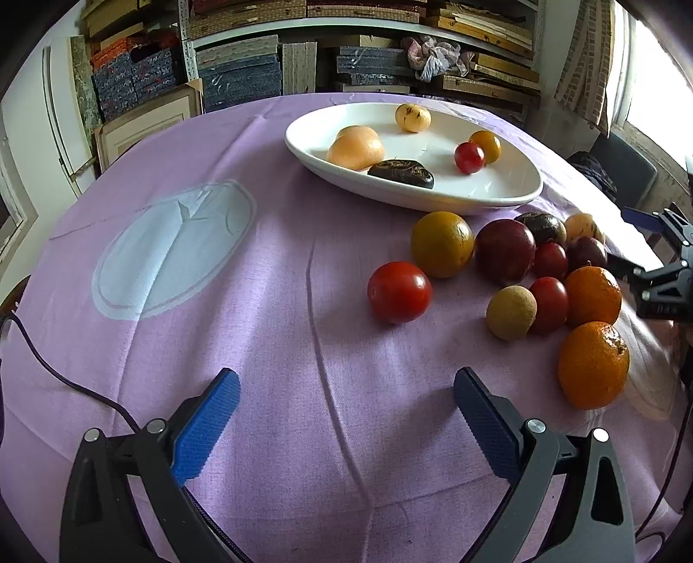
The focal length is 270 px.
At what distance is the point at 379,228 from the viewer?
18.0 cm

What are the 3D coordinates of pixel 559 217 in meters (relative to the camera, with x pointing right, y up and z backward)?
(0.231, 0.085, -0.215)

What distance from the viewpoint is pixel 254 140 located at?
299 millimetres

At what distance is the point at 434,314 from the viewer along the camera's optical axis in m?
0.139

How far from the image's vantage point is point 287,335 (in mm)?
130

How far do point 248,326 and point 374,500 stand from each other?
4.04 inches

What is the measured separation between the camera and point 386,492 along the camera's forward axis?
0.086 metres

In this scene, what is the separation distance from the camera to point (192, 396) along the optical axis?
107mm

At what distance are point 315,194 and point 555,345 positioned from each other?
8.05 inches

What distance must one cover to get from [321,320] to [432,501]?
0.102m

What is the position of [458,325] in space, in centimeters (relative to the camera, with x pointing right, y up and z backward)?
(6.0, -1.6, -13.5)

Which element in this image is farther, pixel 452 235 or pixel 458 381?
pixel 452 235

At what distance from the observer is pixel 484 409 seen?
80mm

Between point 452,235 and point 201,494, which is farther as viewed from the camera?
point 452,235

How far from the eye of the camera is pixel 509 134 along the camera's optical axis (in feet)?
1.246

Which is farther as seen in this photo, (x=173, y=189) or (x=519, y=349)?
(x=173, y=189)

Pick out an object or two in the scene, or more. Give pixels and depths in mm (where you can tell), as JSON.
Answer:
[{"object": "white oval plate", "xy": [511, 190], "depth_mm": 203}, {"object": "small red tomato", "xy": [469, 156], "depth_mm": 211}, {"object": "dark fruit", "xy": [400, 173], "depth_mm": 170}, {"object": "black cable", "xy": [71, 384]}]

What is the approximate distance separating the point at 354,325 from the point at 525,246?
0.359 ft
